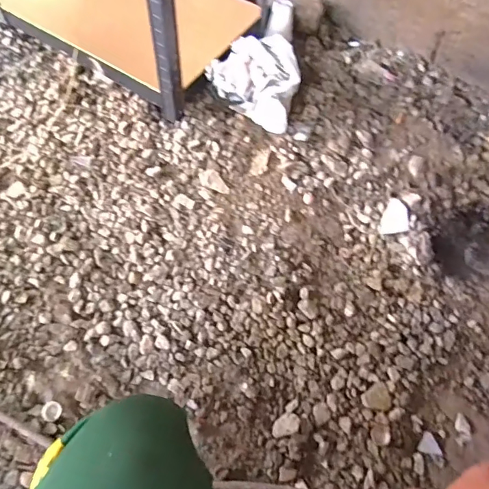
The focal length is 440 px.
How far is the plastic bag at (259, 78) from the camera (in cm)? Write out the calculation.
Edges: (274, 34), (274, 133)
Actual span ≈ 23.3 cm
Span in pixels = 133 - 34 = 99 px
Distance from the camera = focal length × actual span / span in pixels = 440 × 23.3 / 99 = 103.6 cm
